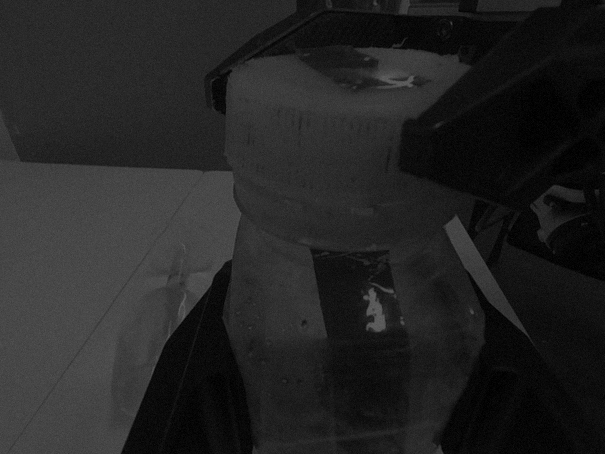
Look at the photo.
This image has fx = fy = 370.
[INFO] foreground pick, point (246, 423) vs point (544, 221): Point (246, 423)
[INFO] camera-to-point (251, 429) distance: 6.4 cm
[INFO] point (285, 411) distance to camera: 6.1 cm
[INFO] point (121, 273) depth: 37.9 cm
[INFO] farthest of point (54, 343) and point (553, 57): Point (54, 343)
